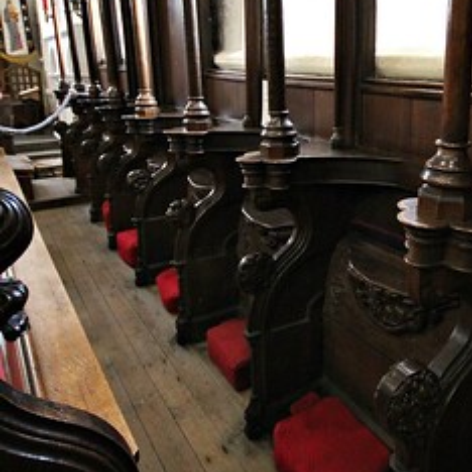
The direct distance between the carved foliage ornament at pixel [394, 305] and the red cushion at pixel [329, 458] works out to 0.6 meters.
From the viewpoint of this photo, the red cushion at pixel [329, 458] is 1.9 meters away.
